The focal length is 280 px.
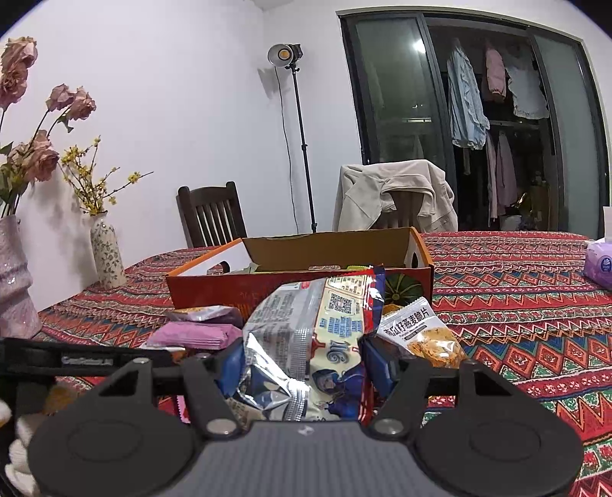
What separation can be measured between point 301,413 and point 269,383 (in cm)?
1.9

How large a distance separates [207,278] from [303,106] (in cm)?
185.3

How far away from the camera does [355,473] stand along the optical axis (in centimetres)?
4.2

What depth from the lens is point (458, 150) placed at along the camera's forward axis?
8.147 ft

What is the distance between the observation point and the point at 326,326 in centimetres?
13.2

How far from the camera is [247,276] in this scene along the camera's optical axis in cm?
30.3

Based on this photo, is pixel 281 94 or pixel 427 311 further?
pixel 281 94

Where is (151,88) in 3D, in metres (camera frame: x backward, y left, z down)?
(-0.776, 0.584, -0.705)

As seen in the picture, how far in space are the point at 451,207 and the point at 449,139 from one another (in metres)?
0.974

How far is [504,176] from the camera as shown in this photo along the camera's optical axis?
8.116 ft

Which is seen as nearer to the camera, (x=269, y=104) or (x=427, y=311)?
(x=427, y=311)

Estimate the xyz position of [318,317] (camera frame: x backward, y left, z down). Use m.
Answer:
(-0.137, -0.006, 0.020)

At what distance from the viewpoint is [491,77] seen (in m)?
1.660

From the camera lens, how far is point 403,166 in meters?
1.151

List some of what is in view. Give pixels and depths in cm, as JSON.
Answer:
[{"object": "blue bag", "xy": [317, 344], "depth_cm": 12.4}]

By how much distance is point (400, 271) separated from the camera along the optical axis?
26.0 centimetres

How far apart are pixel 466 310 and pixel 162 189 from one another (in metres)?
1.005
